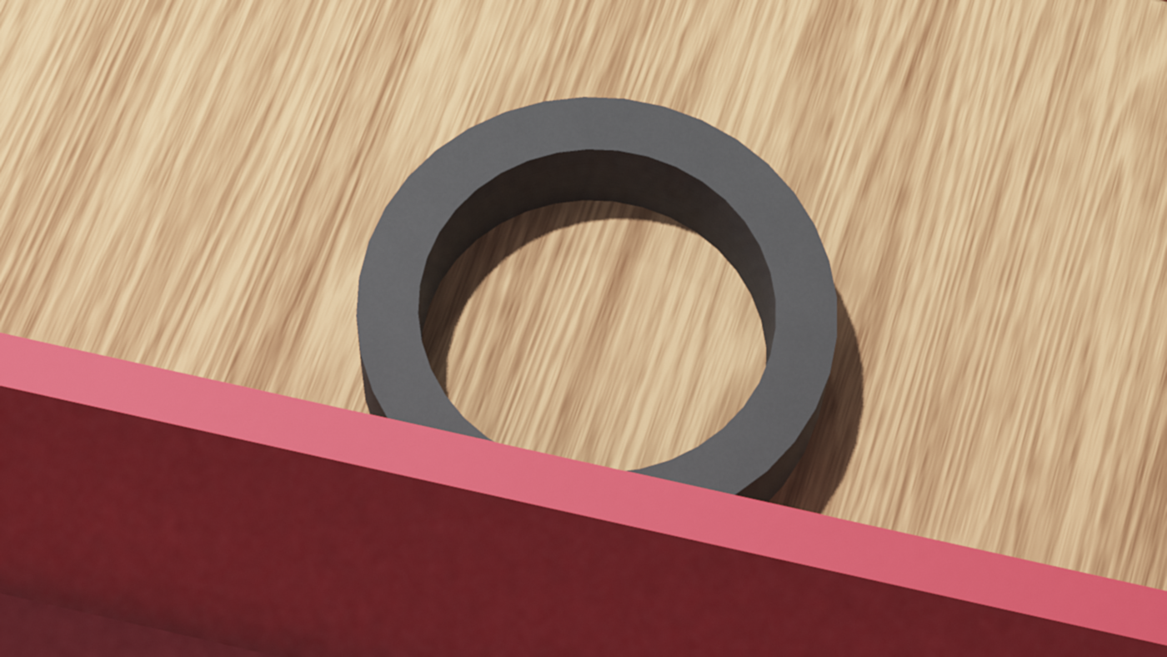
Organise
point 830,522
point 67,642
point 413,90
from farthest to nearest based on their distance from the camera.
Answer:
point 413,90
point 67,642
point 830,522

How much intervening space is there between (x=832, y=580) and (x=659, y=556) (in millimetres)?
30

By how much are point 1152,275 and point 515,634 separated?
0.601 ft

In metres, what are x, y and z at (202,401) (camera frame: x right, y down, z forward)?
(-0.065, 0.012, 0.491)

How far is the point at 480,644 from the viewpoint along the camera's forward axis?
558mm

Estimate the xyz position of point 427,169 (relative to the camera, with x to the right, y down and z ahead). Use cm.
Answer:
(-3.4, -3.4, 62.1)

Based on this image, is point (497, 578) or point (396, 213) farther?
point (396, 213)

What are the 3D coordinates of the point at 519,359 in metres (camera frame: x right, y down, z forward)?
(-0.014, 0.007, 0.628)

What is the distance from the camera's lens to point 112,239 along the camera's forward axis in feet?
2.093

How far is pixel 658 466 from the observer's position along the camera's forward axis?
1.945 ft

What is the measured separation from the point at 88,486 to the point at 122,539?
0.026 meters

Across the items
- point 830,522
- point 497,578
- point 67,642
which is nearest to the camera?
point 830,522

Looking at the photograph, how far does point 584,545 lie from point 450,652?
0.258 ft

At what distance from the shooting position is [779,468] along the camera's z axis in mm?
602

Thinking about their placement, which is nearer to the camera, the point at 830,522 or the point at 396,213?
the point at 830,522

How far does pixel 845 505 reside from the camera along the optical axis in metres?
0.616

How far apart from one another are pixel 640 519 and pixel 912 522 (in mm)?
145

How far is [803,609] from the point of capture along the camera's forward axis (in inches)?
19.70

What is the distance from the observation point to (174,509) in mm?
528

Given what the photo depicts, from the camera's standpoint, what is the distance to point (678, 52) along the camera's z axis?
66.3cm

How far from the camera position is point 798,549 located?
1.584ft

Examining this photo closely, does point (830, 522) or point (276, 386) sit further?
point (276, 386)

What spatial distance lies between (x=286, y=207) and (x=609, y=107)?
77 millimetres
